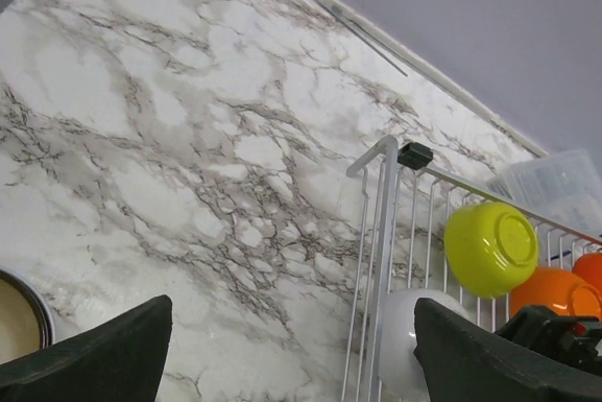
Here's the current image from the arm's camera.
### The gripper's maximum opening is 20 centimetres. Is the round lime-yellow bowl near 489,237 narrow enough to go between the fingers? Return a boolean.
true

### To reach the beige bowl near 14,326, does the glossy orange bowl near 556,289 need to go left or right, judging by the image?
left

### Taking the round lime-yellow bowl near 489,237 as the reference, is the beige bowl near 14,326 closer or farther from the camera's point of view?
closer

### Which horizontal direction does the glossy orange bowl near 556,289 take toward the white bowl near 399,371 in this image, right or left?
left

